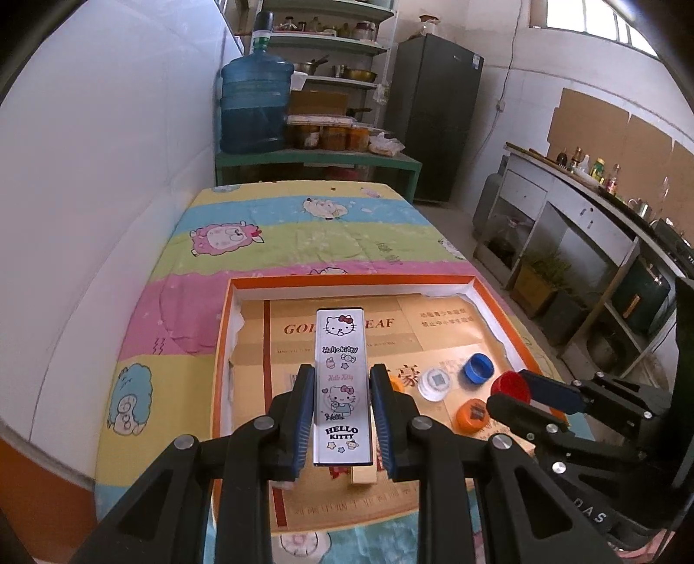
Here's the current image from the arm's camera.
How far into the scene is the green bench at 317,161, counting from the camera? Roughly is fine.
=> 866 mm
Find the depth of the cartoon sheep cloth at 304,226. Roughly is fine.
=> 422 mm
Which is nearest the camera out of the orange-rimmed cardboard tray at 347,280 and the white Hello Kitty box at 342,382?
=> the white Hello Kitty box
